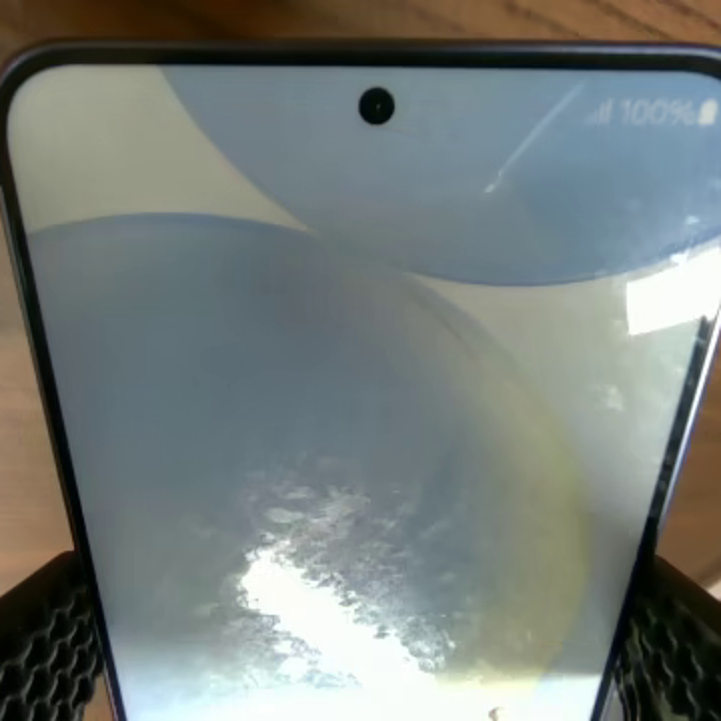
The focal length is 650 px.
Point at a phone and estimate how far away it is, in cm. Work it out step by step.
Pixel: (375, 249)
Edge pixels: (39, 381), (701, 381)
Span in pixels = 701 − 39 = 662 px
Physical span ≈ 7.5 cm
Distance from the camera = focal length × physical span / span in pixels = 650 × 7.5 / 662 = 7.4 cm
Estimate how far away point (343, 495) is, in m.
0.081
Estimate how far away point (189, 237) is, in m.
0.067
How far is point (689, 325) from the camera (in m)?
0.070
